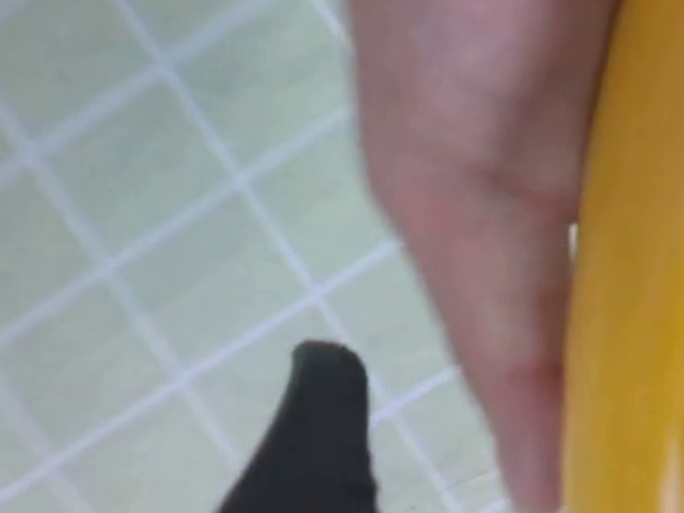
Which is farther away in this picture, pixel (x=321, y=223) or pixel (x=497, y=367)? Answer: Pixel (x=321, y=223).
Does pixel (x=440, y=428) fall at a range of less than 180 mm from the camera? Answer: Nope.
Estimate the camera's range to pixel (x=599, y=13). Report lengths in mm. Answer: 136 mm.
